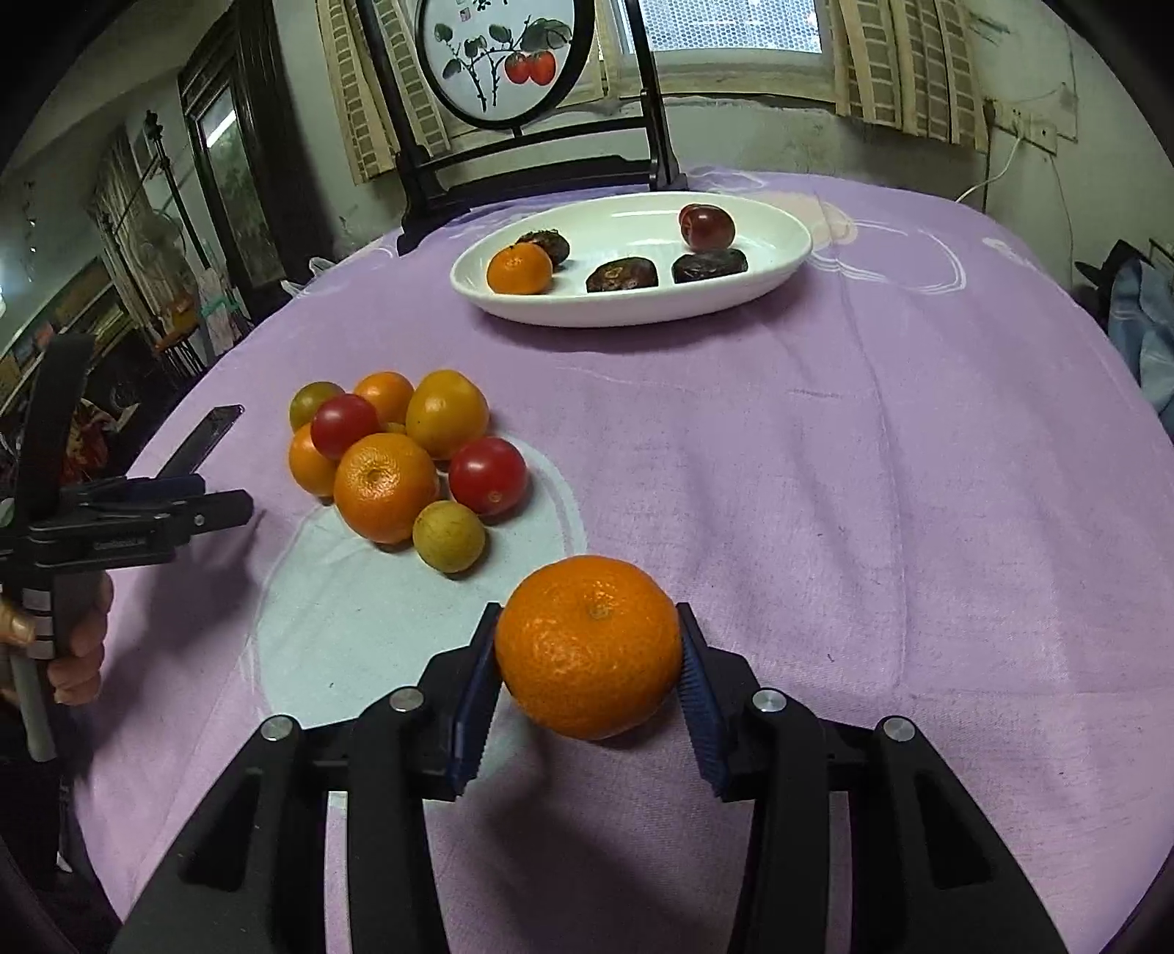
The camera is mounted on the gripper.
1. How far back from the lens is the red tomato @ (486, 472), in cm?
Around 16 centimeters.
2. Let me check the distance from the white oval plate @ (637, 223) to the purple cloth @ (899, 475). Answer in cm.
My estimate is 32 centimeters.
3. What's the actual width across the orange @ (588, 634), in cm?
Close to 4 centimeters.
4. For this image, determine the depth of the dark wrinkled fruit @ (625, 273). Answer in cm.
It's roughly 23 centimeters from the lens.
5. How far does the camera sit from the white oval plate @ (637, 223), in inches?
Around 14 inches.
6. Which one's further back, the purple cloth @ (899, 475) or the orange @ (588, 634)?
The purple cloth sits farther back.
